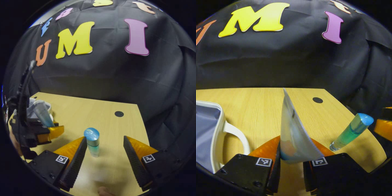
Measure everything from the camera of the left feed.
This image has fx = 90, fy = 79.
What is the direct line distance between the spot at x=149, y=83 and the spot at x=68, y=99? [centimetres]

Somewhere around 64.4 cm.

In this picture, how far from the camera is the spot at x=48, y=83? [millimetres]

The camera is 736 mm from the spot at x=48, y=83.

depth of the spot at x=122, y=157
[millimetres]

Roughly 245 mm from the viewpoint.

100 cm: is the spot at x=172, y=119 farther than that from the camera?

no

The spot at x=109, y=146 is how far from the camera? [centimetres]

30.5 cm, roughly.

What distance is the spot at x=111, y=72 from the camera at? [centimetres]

Estimated at 54.6 cm.

